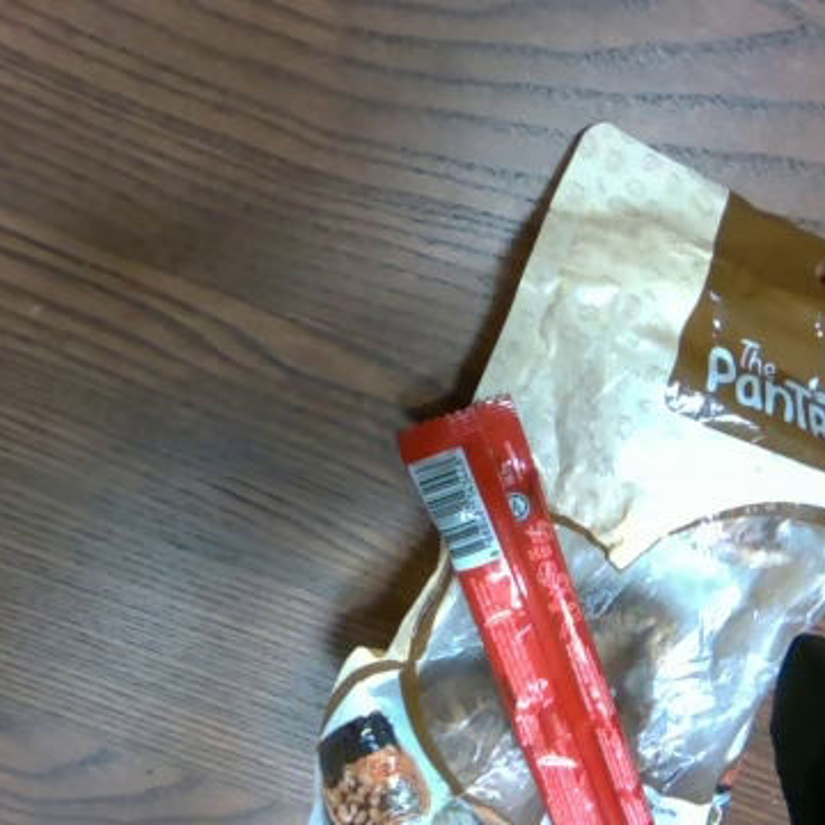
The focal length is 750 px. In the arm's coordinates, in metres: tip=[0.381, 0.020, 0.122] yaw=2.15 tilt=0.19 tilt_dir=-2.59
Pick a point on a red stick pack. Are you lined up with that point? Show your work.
Red stick pack: pixel (468, 457)
Where the gripper would land: (362, 416)
Gap right in the picture: about 0.028 m
Gap up in the picture: about -0.006 m
Picture right, in the arm's axes = (cos(yaw), sin(yaw)) = (cos(2.15), sin(2.15)) = (-0.547, 0.837)
Picture up, in the arm's axes = (-sin(yaw), cos(yaw)) = (-0.837, -0.547)
Move = gap right * picture right + gap up * picture up = 0.028 * (-0.547, 0.837) + (-0.006) * (-0.837, -0.547) = (-0.010, 0.027) m
New position = tip + move = (0.381, 0.020) + (-0.010, 0.027) = (0.371, 0.047) m
Length of the move = sqrt((-0.010)^2 + 0.027^2) = 0.029 m
Lined up (within 0.02 m)? 0.029 >= 0.02, so no
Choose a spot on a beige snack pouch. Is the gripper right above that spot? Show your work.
Beige snack pouch: pixel (773, 402)
Where the gripper would land: (362, 416)
Gap right in the picture: about 0.106 m
Gap up in the picture: about 0.011 m
Picture right, in the arm's axes = (cos(yaw), sin(yaw)) = (cos(2.15), sin(2.15)) = (-0.547, 0.837)
Picture up, in the arm's axes = (-sin(yaw), cos(yaw)) = (-0.837, -0.547)
Move = gap right * picture right + gap up * picture up = 0.106 * (-0.547, 0.837) + 0.011 * (-0.837, -0.547) = (-0.067, 0.083) m
New position = tip + move = (0.381, 0.020) + (-0.067, 0.083) = (0.314, 0.103) m
Length of the move = sqrt((-0.067)^2 + 0.083^2) = 0.107 m
Lined up (within 0.02 m)? 0.107 >= 0.02, so no
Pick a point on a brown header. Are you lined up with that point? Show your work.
Brown header: pixel (805, 335)
Where the gripper would land: (362, 416)
Gap right in the picture: about 0.116 m
Gap up in the picture: about 0.027 m
Picture right, in the arm's axes = (cos(yaw), sin(yaw)) = (cos(2.15), sin(2.15)) = (-0.547, 0.837)
Picture up, in the arm's axes = (-sin(yaw), cos(yaw)) = (-0.837, -0.547)
Move = gap right * picture right + gap up * picture up = 0.116 * (-0.547, 0.837) + 0.027 * (-0.837, -0.547) = (-0.086, 0.082) m
New position = tip + move = (0.381, 0.020) + (-0.086, 0.082) = (0.295, 0.102) m
Length of the move = sqrt((-0.086)^2 + 0.082^2) = 0.119 m
Lined up (within 0.02 m)? 0.119 >= 0.02, so no
